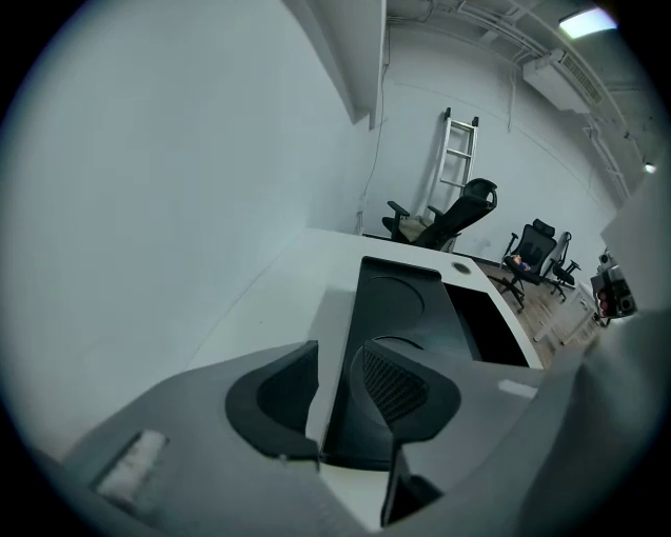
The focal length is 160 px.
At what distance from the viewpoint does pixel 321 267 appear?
352 millimetres

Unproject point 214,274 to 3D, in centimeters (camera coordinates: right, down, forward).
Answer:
(-16.2, 0.8, 18.3)

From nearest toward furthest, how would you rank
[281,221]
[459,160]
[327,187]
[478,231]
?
[281,221] → [327,187] → [459,160] → [478,231]

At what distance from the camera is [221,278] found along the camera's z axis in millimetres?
198

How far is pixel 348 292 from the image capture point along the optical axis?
296mm

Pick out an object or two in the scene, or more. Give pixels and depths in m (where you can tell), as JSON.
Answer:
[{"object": "box", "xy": [403, 309], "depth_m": 0.176}, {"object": "open drawer", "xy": [493, 329]}]

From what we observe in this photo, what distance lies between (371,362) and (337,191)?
3.175 ft

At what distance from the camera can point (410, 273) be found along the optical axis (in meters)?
0.23

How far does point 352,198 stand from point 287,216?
127.0 cm

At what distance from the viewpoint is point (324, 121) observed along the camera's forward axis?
441mm

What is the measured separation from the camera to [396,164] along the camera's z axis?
5.143 feet

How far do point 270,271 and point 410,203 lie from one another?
196.0 cm

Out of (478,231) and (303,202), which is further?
(478,231)

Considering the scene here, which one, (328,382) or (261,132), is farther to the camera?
(261,132)

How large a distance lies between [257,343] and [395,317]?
0.18m

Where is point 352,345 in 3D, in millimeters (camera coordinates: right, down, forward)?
(15, 67, 129)

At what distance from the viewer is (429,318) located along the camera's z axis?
160 mm

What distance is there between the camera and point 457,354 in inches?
4.77
